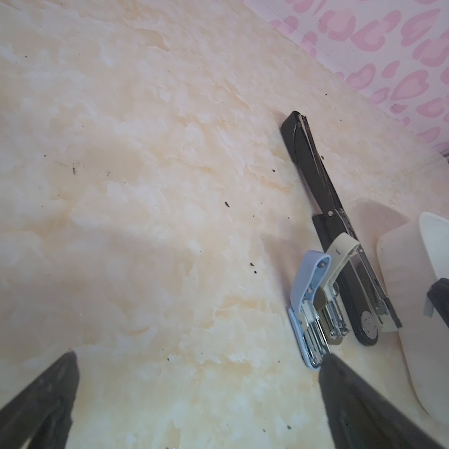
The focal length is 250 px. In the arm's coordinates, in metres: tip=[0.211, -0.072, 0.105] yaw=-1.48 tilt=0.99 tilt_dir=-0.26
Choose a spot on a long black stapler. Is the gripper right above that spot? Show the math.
Long black stapler: pixel (366, 303)
Going straight down, the gripper lands at: (126, 361)
Offset right in the image ≈ 0.265 m
Offset up in the image ≈ 0.050 m
Image right, in the arm's axes = (cos(yaw), sin(yaw)) = (cos(-1.48), sin(-1.48)) = (0.091, -0.996)
Image up, in the arm's axes = (-sin(yaw), cos(yaw)) = (0.996, 0.091)
Move = offset right * image right + offset up * image up = 0.265 * (0.091, -0.996) + 0.050 * (0.996, 0.091) = (0.074, -0.259) m
Target = tip + move = (0.211, -0.072) + (0.074, -0.259) = (0.285, -0.331) m
Length of the move = sqrt(0.074^2 + (-0.259)^2) = 0.269 m
Lined up (within 0.02 m)? 0.269 >= 0.02, so no
